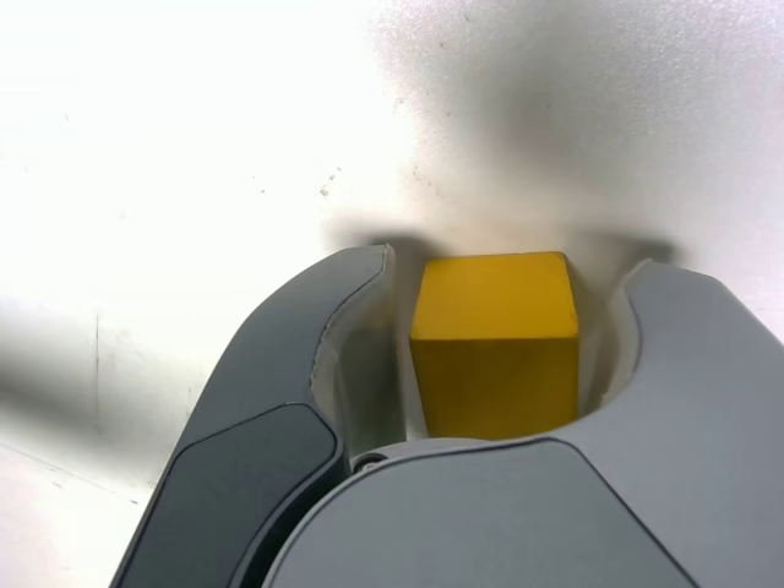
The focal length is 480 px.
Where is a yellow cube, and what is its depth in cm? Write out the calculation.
Location: (494, 330)
Endpoints: (412, 352), (577, 342)
Size in pixels = sqrt((577 - 412)**2 + (352 - 342)**2) = 165 px
Real size ~ 3.8 cm
Depth = focal length * real size / size in pixels = 480 * 3.8 / 165 = 11.1 cm
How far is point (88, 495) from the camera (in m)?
0.29
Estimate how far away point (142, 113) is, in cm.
14.2
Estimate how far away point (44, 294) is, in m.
0.20
